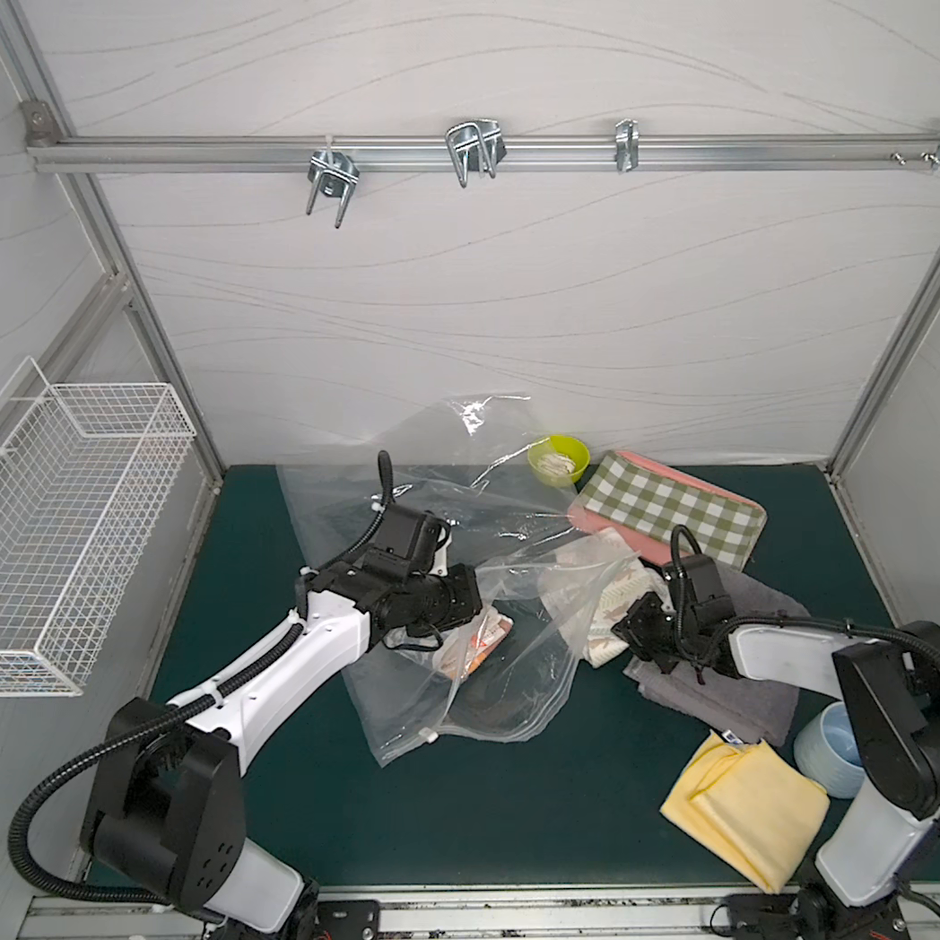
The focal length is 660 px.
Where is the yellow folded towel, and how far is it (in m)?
(752, 805), 0.840 m
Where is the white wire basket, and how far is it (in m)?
(13, 575), 0.697 m
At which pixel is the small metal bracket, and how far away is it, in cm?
(626, 145), 80.1 cm
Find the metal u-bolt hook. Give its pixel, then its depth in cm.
(473, 146), 78.7 cm
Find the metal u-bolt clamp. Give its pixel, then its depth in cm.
(331, 171), 80.2 cm
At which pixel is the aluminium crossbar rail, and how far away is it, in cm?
(48, 153), 78.4 cm
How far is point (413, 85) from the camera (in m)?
0.786
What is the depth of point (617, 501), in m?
1.183
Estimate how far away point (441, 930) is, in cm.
76.7
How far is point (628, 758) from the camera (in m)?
0.886
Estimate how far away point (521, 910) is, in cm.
77.9
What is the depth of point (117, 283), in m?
0.931
